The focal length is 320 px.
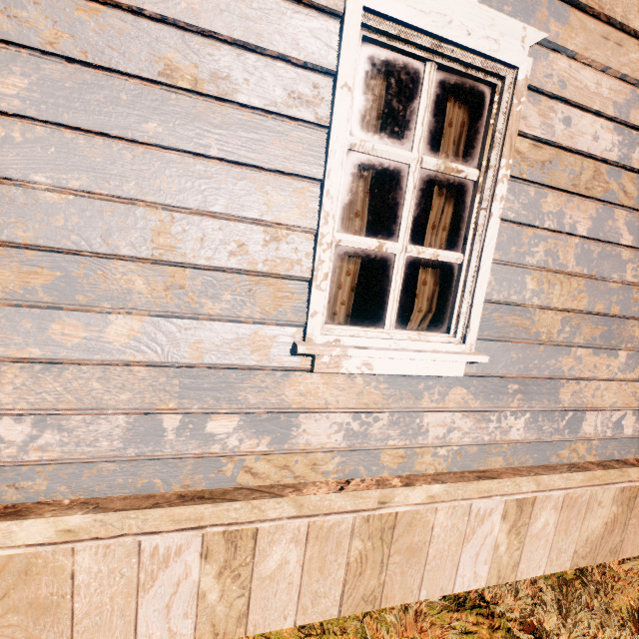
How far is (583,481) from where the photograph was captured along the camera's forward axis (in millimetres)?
2098

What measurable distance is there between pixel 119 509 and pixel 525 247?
2.33 metres

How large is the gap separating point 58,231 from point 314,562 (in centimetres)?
211

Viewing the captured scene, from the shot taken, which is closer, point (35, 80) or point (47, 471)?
point (35, 80)

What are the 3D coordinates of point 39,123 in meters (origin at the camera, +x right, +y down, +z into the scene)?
(-0.97, -0.68, 1.10)

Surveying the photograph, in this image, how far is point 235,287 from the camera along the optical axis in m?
1.38

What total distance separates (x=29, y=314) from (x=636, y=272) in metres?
3.22

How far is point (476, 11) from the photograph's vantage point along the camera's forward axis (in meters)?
1.42

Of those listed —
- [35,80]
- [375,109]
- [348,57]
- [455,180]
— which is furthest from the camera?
[455,180]

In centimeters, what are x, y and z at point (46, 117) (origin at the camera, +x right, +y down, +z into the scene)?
(-94, -69, 109)

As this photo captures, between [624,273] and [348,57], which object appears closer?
[348,57]

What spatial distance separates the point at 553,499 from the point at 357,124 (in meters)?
2.89

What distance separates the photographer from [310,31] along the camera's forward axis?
1280 mm

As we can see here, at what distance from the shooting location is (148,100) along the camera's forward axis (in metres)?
1.18

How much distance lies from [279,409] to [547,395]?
5.58 feet

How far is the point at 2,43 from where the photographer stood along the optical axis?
1.04 m

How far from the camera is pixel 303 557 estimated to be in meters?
1.86

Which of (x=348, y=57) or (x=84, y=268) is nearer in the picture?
(x=84, y=268)

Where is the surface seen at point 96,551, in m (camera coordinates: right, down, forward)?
(-1.06, 1.11, 1.52)

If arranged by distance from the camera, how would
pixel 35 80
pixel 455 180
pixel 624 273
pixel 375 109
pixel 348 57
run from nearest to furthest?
pixel 35 80 < pixel 348 57 < pixel 375 109 < pixel 455 180 < pixel 624 273

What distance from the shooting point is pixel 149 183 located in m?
1.22

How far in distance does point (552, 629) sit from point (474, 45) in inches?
141

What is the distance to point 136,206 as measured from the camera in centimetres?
123
